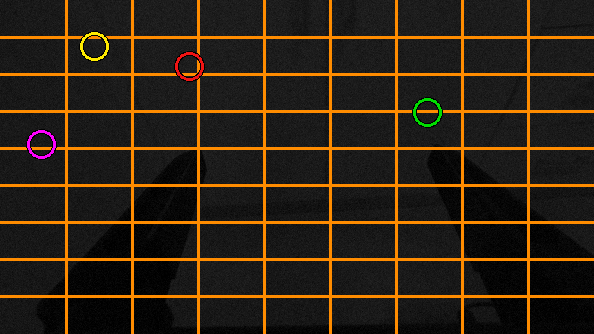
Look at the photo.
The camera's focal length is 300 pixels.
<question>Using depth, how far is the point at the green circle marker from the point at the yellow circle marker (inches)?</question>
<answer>26.4 inches.</answer>
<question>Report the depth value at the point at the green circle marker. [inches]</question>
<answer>25.8 inches.</answer>
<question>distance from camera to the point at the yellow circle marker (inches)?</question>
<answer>21.5 inches.</answer>
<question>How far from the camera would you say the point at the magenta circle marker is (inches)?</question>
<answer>17.1 inches.</answer>
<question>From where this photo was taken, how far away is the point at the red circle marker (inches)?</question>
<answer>22.7 inches.</answer>
